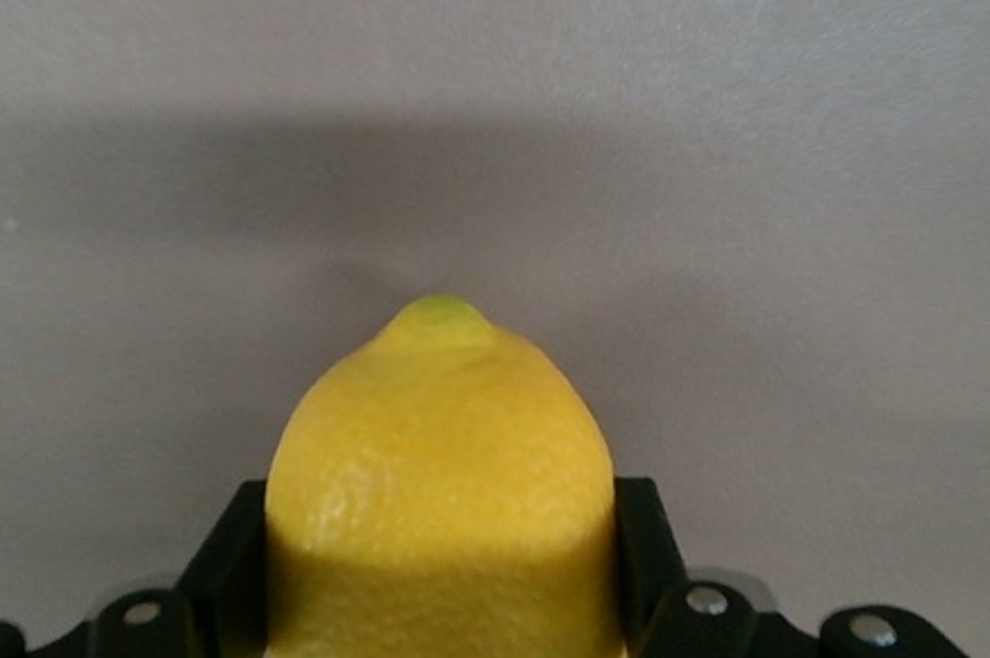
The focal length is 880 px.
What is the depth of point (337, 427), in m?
0.133
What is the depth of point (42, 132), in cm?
22.0
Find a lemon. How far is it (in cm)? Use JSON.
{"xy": [441, 488], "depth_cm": 12.4}
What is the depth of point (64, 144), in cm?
22.0
